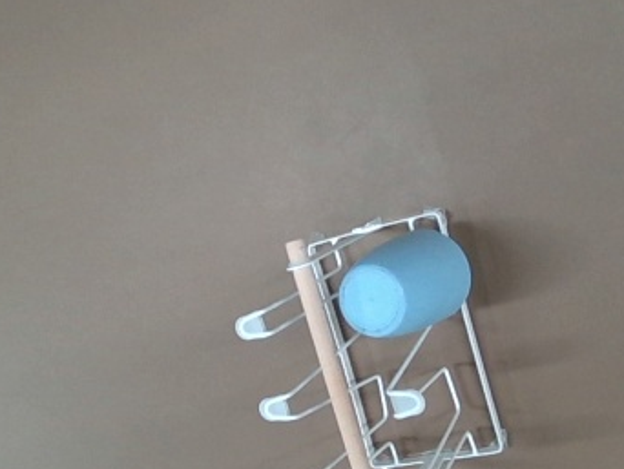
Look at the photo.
Relative to the camera, the point at (117,303) sits at a depth of 781 mm.
The distance between the lens and the point at (482,362) is 628 mm.
For the point at (53,229) versus the point at (603,115), closer to the camera is the point at (603,115).
The distance of the point at (603,115) from the point at (416,8) is about 179 mm.
The Euclidean distance from the point at (194,99) to the point at (53,229) measures 232 mm.
